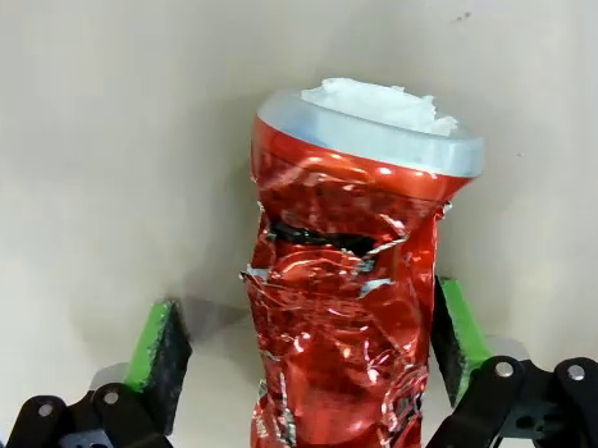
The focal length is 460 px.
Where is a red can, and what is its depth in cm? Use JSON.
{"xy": [347, 295], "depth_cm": 9.3}
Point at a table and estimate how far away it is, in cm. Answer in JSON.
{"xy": [71, 63], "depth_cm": 12.1}
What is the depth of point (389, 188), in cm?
8.3
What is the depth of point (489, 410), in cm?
8.1
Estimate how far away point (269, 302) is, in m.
0.096
